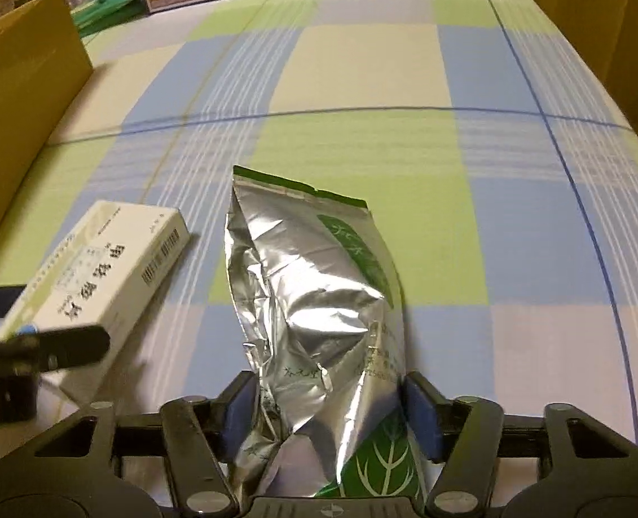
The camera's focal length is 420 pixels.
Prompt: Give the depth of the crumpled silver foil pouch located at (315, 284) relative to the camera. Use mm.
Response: Its depth is about 133 mm.

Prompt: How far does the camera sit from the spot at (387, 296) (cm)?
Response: About 13.6 cm.

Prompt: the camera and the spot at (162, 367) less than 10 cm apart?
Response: no

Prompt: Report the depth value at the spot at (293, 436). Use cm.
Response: Close to 10.9 cm.

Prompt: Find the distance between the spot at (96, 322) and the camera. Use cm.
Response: Around 18.5 cm.

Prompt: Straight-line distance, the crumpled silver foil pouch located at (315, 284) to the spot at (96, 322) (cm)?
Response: It comes to 12.2 cm.

